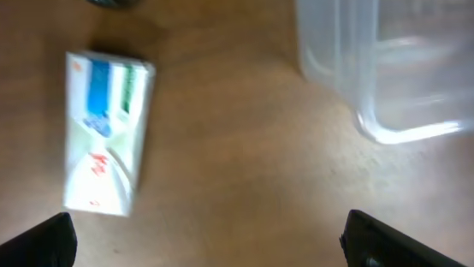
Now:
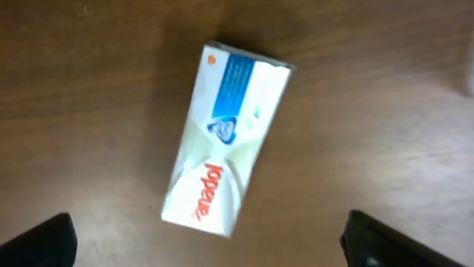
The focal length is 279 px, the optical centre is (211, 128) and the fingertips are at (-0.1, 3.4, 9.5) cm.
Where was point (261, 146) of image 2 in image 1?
[140, 135]
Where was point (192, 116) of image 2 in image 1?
[71, 115]
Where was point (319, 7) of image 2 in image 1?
[171, 14]
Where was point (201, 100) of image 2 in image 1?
[75, 101]
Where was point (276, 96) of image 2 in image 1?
[140, 92]
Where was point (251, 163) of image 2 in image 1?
[131, 150]
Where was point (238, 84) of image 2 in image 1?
[103, 84]
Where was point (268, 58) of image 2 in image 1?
[130, 60]
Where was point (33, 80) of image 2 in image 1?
out of view
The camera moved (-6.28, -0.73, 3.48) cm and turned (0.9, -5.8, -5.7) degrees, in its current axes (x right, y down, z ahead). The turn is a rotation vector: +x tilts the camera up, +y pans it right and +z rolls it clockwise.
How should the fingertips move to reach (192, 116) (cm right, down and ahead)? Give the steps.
Match in image 1: (71, 115)
Lens distortion: small
With the camera's turn undone = (71, 115) rotated by (-0.9, 5.8, 5.7) degrees = (106, 108)
Shift in x = 106 - 192 = -86 px
Pixels from centre = 106 - 211 = -105 px
Depth = (focal length * move right - pixels from centre * move ahead) / shift = (279 * (-6.28) - (-105) * 3.48) / (-86) = (-1752.12 - (-365.4)) / (-86) = -1386.72 / (-86) = 16.1 cm
Right of the camera = (x - centre x) * depth / focal length = (192 - 211) * 16.1 / 279 = -1.1 cm
Down from the camera = (y - centre y) * depth / focal length = (116 - 128) * 16.1 / 279 = -0.7 cm
Offset = (right, down, depth) - fingertips = (-1.1, -0.7, 16.1) - (-0.1, 3.4, 9.5) = (-1.0, -4.1, 6.6) cm
Between the fingers? no
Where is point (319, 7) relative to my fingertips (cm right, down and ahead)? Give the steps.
Match in image 1: (171, 14)
Lens distortion: small
With the camera's turn undone = (171, 14) rotated by (-0.9, 5.8, 5.7) degrees = (211, 18)
Shift in x = 211 - 319 = -108 px
Pixels from centre = 211 - 211 = 0 px
Depth = (focal length * move right - pixels from centre * move ahead) / shift = (279 * (-6.28) - 0 * 3.48) / (-108) = (-1752.12 - 0) / (-108) = -1752.12 / (-108) = 16.2 cm
Right of the camera = (x - centre x) * depth / focal length = (319 - 211) * 16.2 / 279 = 6.3 cm
Down from the camera = (y - centre y) * depth / focal length = (7 - 128) * 16.2 / 279 = -7.0 cm
Offset = (right, down, depth) - fingertips = (6.3, -7.0, 16.2) - (-0.1, 3.4, 9.5) = (6.4, -10.4, 6.7) cm
Between the fingers? no
